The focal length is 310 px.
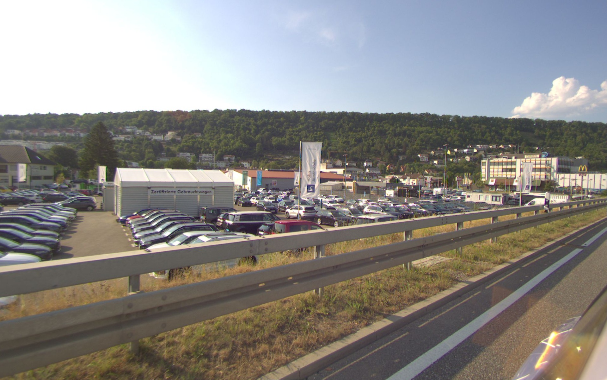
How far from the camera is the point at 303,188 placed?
23551 mm

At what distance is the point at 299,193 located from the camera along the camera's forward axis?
23.4 m

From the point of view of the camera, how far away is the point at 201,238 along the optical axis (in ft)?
44.3

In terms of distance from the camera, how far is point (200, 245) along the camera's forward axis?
12916 mm

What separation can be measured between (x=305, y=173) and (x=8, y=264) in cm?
1673

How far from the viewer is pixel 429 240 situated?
7547mm

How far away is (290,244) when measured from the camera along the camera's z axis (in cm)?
1751

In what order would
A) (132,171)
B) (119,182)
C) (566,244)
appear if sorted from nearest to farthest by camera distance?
(566,244), (119,182), (132,171)

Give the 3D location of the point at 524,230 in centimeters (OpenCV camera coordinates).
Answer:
(674, 126, 941)

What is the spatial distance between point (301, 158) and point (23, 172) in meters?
79.8

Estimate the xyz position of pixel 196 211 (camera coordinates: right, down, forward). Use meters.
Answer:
(-11.35, 2.70, 34.70)

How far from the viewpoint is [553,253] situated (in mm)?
7128

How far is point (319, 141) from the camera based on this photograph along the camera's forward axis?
23.2 m

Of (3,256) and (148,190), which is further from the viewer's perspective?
(148,190)

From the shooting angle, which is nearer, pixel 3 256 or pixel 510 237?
pixel 510 237

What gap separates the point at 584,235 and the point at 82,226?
33.1 m

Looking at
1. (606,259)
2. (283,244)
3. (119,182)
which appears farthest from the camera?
(119,182)

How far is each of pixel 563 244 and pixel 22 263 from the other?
1791 centimetres

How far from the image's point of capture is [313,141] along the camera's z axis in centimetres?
2324

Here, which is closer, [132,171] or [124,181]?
[124,181]

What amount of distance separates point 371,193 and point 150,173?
5394 centimetres

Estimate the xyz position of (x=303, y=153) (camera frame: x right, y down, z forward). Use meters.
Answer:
(0.31, -2.34, 23.42)

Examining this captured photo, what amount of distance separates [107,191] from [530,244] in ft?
153
